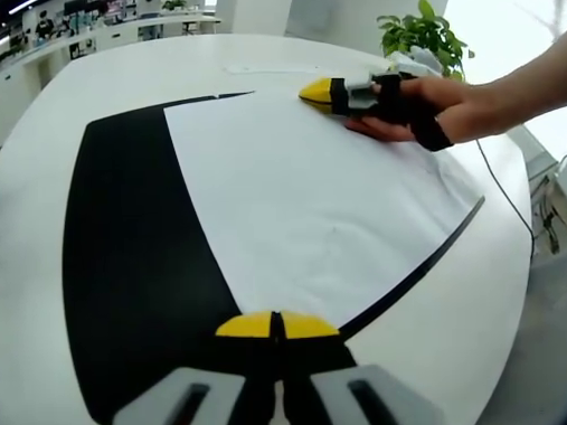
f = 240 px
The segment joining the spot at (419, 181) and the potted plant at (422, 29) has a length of 80.4 centimeters.
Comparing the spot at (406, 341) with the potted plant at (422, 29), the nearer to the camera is the spot at (406, 341).
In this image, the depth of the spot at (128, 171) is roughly 17.5 centimeters.
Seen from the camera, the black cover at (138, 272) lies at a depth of 12.4 centimeters.
